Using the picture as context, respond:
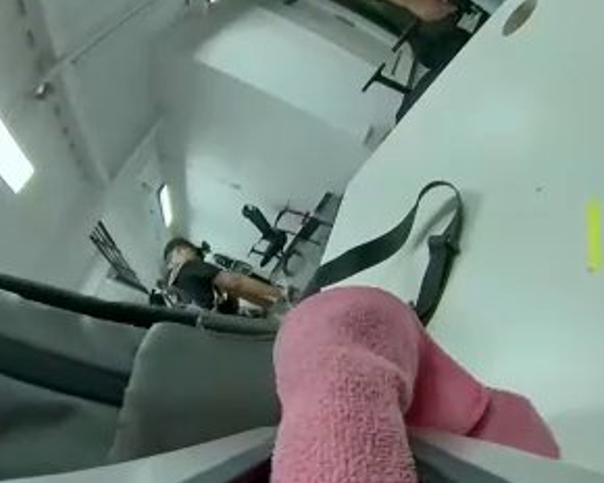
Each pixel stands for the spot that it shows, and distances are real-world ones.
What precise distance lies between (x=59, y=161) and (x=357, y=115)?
10.165 ft

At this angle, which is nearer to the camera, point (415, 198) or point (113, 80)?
point (415, 198)

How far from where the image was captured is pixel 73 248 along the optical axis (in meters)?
3.052

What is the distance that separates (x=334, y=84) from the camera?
3.590 meters

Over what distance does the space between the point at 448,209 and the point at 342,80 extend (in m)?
3.913

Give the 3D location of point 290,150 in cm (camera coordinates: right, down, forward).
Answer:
(-15.1, -112.4, 387.4)

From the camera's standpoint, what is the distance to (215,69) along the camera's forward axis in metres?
3.174

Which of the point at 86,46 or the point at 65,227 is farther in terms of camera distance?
the point at 65,227

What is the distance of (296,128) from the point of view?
3522 millimetres

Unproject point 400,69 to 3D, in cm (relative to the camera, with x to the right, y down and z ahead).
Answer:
(137.0, -251.8, 416.2)

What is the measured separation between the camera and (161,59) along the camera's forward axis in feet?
10.574

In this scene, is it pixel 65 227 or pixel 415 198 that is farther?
pixel 65 227

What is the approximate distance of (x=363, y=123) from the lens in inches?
136.48

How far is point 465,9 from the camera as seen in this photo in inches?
84.12

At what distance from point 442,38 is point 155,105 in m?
3.626

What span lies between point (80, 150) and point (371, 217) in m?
3.349

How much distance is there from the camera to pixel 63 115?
7.669 feet

